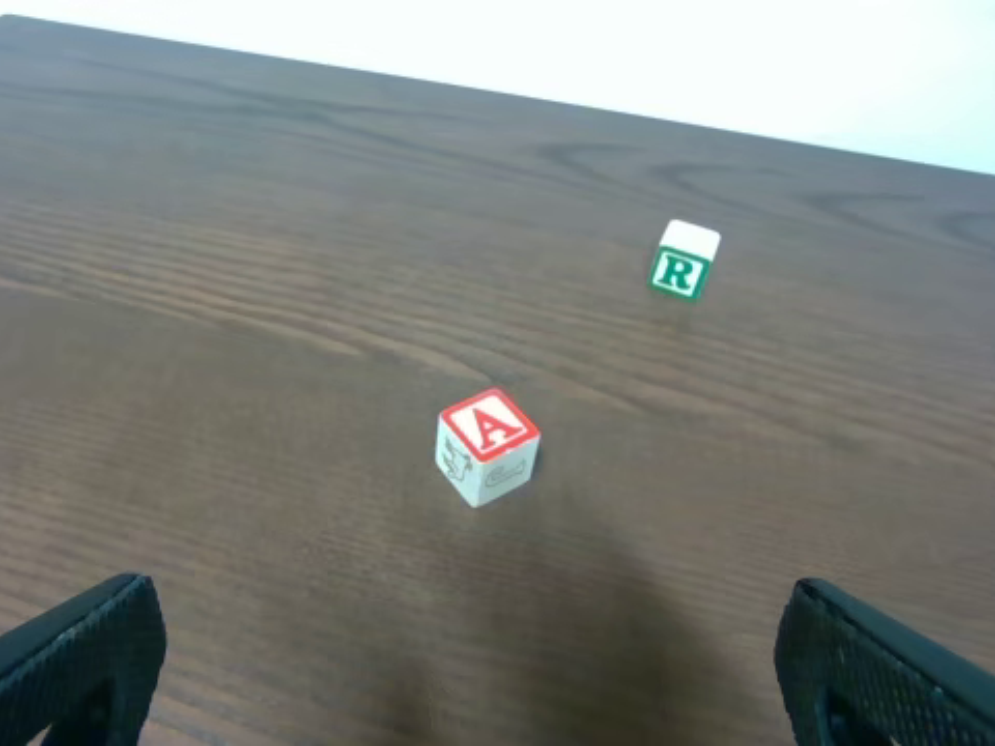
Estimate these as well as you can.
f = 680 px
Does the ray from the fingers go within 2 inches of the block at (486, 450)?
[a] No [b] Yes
a
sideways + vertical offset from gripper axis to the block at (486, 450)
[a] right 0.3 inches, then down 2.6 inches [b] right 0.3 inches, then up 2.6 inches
a
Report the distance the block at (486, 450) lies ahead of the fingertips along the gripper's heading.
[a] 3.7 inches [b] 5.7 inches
b
